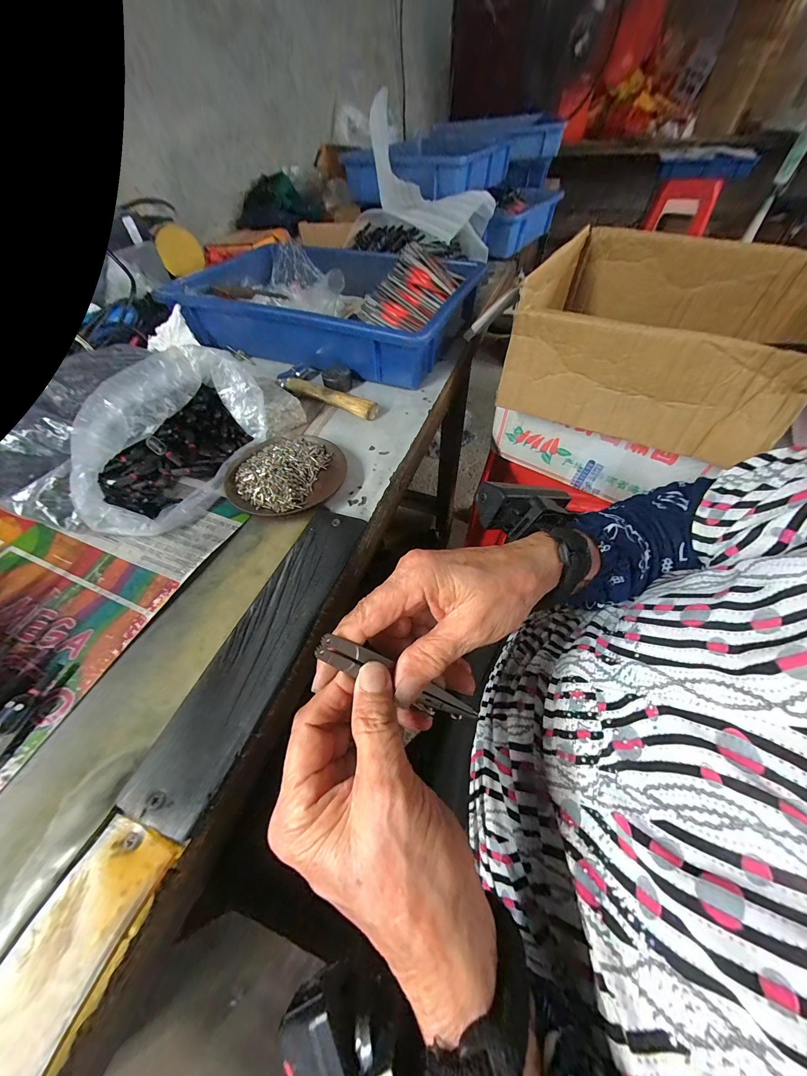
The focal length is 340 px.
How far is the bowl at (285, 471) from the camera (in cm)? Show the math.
Edges: (224, 484), (347, 469)
True size ≈ 12.2 cm
Apparent size = √((347 - 224)² + (484 - 469)²) = 124 px
Distance = focal length · true size / apparent size = 340 · 12.2 / 124 = 33.5 cm
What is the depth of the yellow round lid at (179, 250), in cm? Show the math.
Edges: (167, 223), (190, 275)
True size ≈ 9.8 cm
Apparent size = √((190 - 167)² + (275 - 223)²) = 57 px
Distance = focal length · true size / apparent size = 340 · 9.8 / 57 = 58.5 cm
